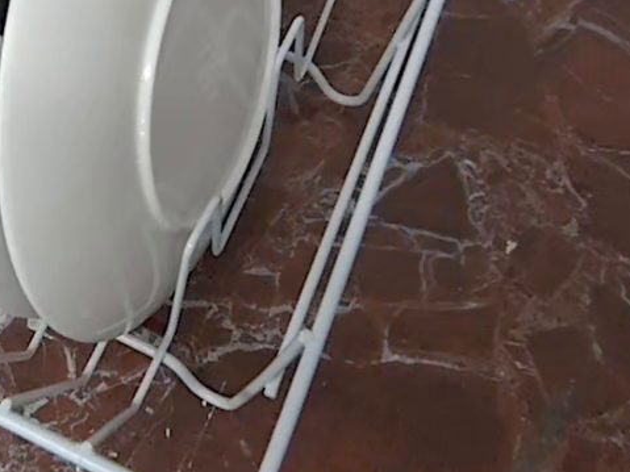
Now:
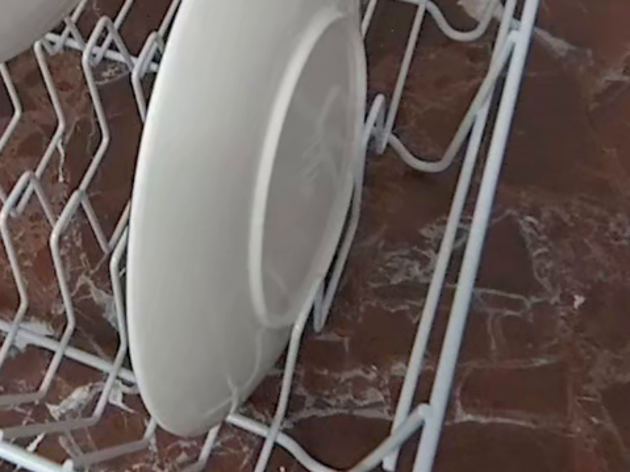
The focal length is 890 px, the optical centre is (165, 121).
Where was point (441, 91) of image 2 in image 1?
[386, 27]
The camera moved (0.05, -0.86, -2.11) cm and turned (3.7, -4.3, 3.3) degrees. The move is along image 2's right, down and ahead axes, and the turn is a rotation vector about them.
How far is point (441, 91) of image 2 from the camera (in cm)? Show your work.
In image 1: (386, 27)
Lens distortion: small, but non-square pixels can throw off triangulation
Depth by eye ≈ 46.7 cm
